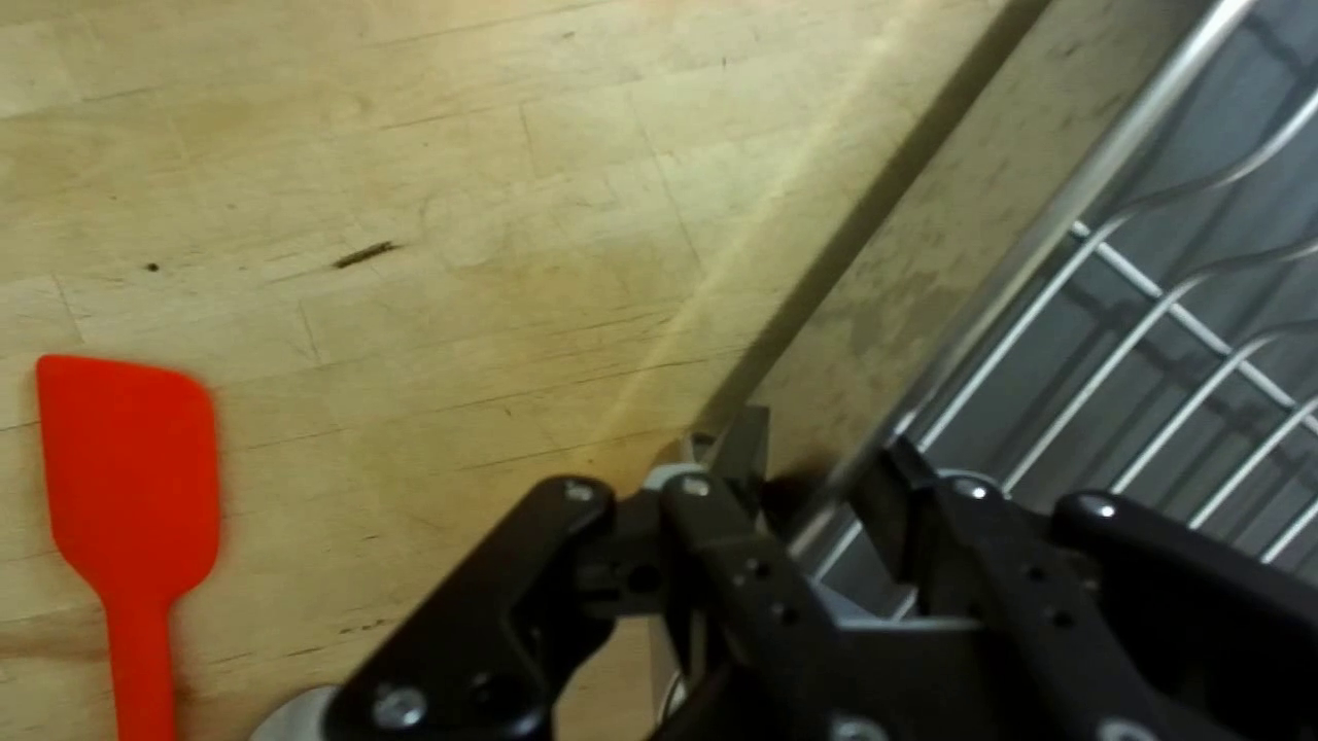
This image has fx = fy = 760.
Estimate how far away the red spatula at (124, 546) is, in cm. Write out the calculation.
Actual size ≈ 5.4 cm
Edges: (58, 551), (220, 540)
Size in pixels = √((220 − 58)² + (551 − 540)²) = 162 px
Depth = focal length × actual size ÷ size in pixels = 760 × 5.4 ÷ 162 = 25.3 cm
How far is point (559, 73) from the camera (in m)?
0.23
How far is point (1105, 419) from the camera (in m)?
0.26
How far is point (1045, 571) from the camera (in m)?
0.10
